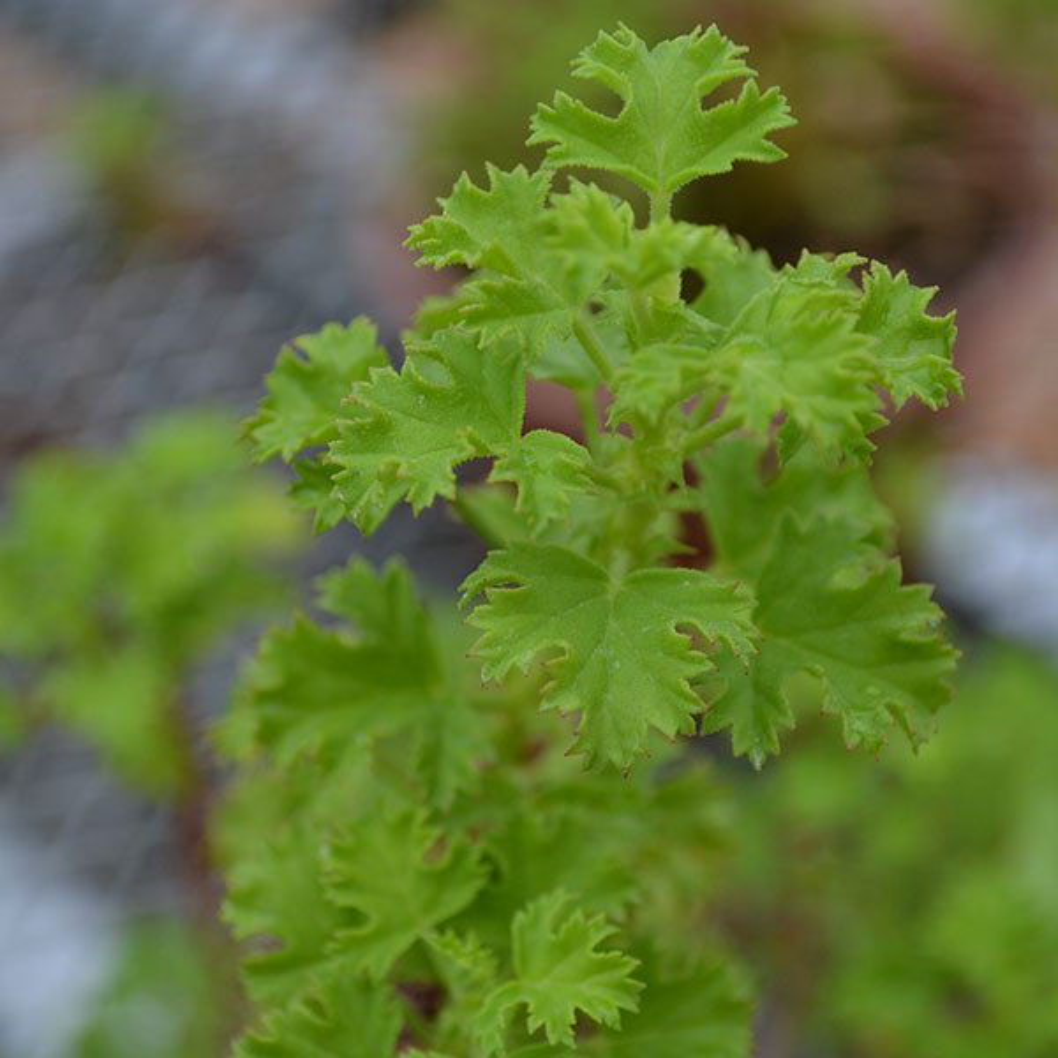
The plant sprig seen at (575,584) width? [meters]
To grasp the plant sprig seen at (575,584), the gripper must open about 0.066 metres.
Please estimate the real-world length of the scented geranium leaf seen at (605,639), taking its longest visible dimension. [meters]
Along its longest axis, the scented geranium leaf seen at (605,639) measures 0.024 metres.
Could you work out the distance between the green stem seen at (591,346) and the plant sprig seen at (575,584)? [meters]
A string stretched from the green stem seen at (591,346) to the plant sprig seen at (575,584) would measure 0.021 metres.
